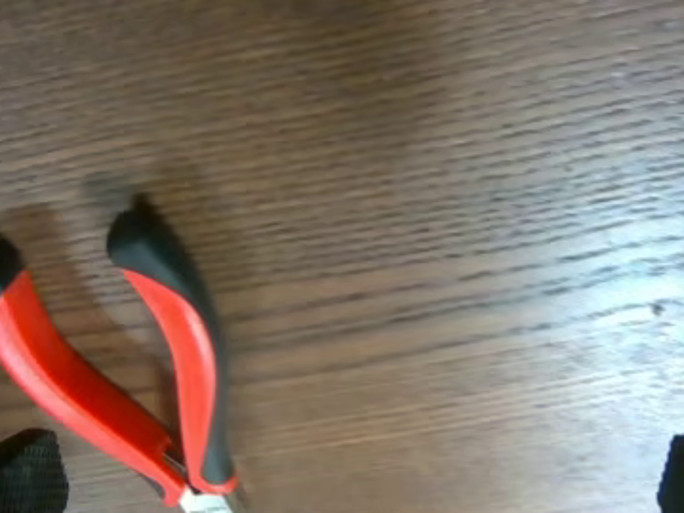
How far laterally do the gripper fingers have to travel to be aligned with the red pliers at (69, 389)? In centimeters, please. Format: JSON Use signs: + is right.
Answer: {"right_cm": -7.0}
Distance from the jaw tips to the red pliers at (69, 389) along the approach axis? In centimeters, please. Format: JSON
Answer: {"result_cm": 4.6}
